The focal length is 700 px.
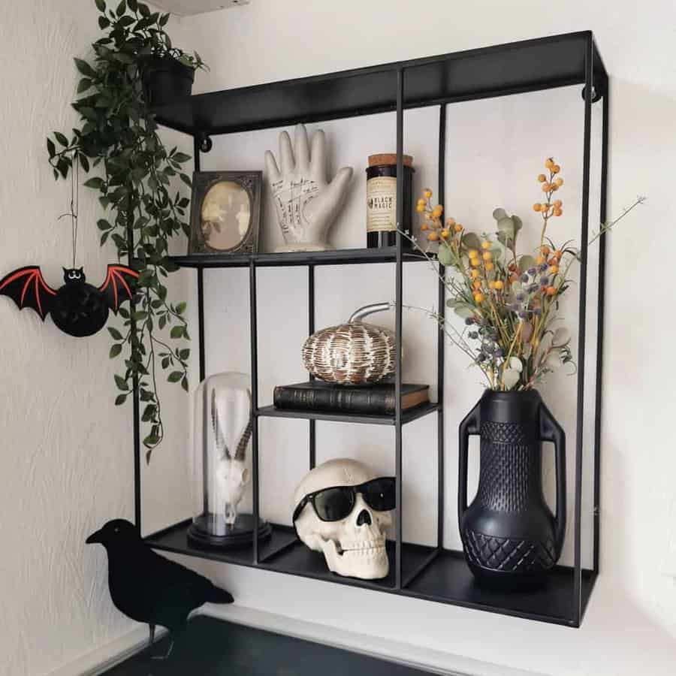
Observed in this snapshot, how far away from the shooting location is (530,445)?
116 cm

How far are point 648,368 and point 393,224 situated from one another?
51 centimetres

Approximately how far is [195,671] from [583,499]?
0.81 m

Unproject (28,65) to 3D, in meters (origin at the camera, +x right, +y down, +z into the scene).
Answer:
(-0.56, -0.49, 1.26)

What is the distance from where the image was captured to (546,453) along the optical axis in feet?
4.24

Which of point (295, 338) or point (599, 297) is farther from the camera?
point (295, 338)

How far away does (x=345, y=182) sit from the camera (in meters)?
1.39

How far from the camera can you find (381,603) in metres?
1.47

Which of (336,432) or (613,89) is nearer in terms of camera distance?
(613,89)

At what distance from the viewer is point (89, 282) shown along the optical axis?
140 centimetres

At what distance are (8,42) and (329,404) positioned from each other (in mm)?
851

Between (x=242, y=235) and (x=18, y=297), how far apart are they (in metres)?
0.46

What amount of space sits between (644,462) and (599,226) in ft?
1.39

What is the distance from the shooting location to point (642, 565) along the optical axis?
4.06ft

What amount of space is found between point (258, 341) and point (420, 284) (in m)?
0.41

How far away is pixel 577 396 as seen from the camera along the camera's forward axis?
3.90ft

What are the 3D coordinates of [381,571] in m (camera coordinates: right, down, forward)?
(0.08, 0.41, 1.23)

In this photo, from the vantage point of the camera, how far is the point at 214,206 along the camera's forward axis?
1.51 meters

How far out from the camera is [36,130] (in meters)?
1.28

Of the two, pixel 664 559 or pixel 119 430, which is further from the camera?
pixel 119 430

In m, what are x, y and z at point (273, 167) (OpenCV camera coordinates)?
(-0.13, -0.36, 1.47)
